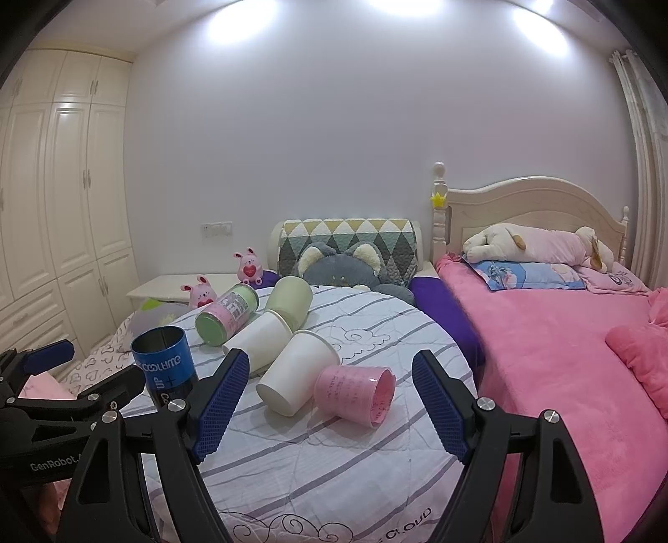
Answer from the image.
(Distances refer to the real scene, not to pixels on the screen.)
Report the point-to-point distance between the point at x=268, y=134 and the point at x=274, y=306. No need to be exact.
1.21 m
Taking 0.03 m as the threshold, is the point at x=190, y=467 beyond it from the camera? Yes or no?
Yes
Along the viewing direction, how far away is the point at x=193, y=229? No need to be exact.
1.52 m
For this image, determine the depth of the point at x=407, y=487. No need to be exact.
0.17 m
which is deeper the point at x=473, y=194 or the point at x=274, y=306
The point at x=473, y=194
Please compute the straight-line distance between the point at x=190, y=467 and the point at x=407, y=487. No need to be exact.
0.21 m
